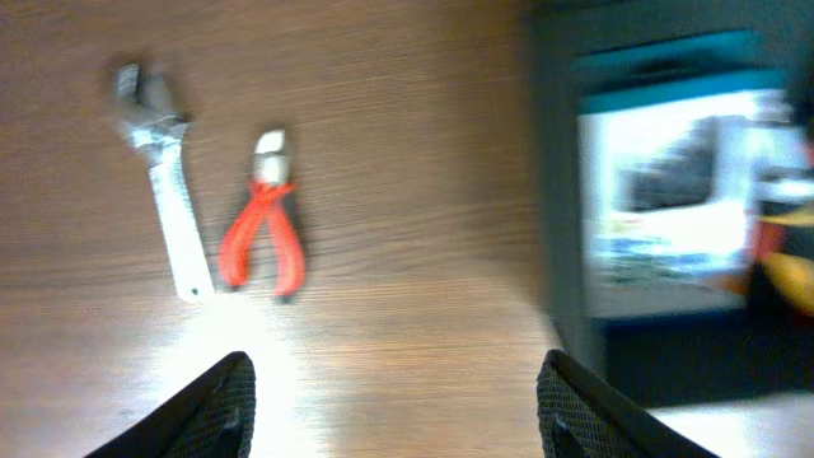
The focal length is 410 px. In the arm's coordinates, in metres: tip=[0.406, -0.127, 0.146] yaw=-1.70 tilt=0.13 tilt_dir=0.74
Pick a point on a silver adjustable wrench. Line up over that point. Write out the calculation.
Silver adjustable wrench: at (154, 126)
Where the gripper would land: (433, 189)
Offset right in the image: about -0.162 m
Offset up in the image: about 0.034 m
Image right, in the arm's axes = (cos(yaw), sin(yaw)) = (cos(-1.70), sin(-1.70)) = (-0.129, -0.992)
Image up, in the arm's axes = (-sin(yaw), cos(yaw)) = (0.992, -0.129)
Move = offset right * image right + offset up * image up = -0.162 * (-0.129, -0.992) + 0.034 * (0.992, -0.129) = (0.055, 0.156) m
Goal = tip + move = (0.406, -0.127) + (0.055, 0.156) = (0.461, 0.029) m
Distance to move = sqrt(0.055^2 + 0.156^2) = 0.165 m
Lined up before the move (within 0.02 m)? 0.165 >= 0.02, so no
